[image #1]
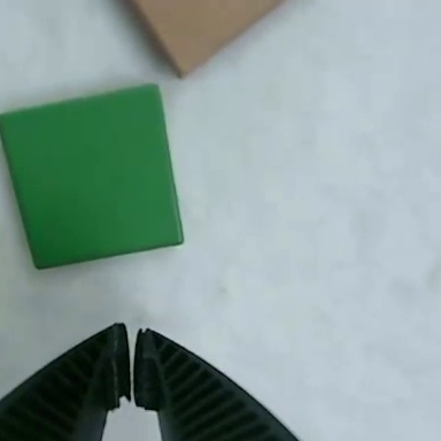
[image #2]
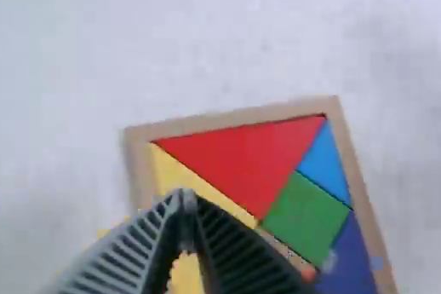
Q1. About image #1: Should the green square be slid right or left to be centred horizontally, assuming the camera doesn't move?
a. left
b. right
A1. b.

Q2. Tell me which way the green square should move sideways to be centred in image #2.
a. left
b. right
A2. a.

